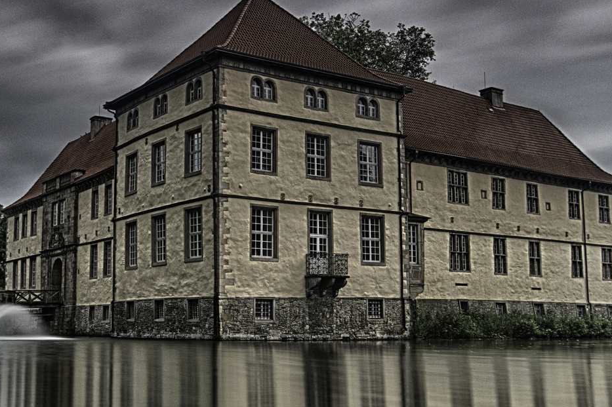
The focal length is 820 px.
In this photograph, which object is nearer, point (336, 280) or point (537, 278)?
point (336, 280)

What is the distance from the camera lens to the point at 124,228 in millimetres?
38005

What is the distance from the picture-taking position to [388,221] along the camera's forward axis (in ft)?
117

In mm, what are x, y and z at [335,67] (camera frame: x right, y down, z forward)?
(1234, -5732, 34736)

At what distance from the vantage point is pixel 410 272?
36945 millimetres

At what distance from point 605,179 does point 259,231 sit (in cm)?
2593

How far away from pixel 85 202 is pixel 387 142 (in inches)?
751

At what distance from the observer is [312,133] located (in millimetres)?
33780

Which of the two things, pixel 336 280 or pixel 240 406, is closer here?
pixel 240 406

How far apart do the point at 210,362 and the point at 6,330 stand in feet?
113

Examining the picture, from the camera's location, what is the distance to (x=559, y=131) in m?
50.9

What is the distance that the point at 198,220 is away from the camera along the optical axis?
1279 inches

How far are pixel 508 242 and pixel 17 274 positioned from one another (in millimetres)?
32865

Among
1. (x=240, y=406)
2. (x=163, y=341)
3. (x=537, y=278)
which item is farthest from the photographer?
(x=537, y=278)

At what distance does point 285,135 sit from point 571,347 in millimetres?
13738

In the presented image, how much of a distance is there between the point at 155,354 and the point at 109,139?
106 feet

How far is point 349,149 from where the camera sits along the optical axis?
114 ft

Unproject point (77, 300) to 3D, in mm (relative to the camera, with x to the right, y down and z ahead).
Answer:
(-12898, 5465, 45954)

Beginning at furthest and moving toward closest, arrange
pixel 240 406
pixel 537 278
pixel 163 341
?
pixel 537 278
pixel 163 341
pixel 240 406

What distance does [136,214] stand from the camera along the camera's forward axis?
36.8 metres

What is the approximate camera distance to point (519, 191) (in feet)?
146

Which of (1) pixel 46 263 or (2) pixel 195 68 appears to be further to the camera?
(1) pixel 46 263

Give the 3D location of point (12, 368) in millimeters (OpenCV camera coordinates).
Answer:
(-4124, 2319, 11426)
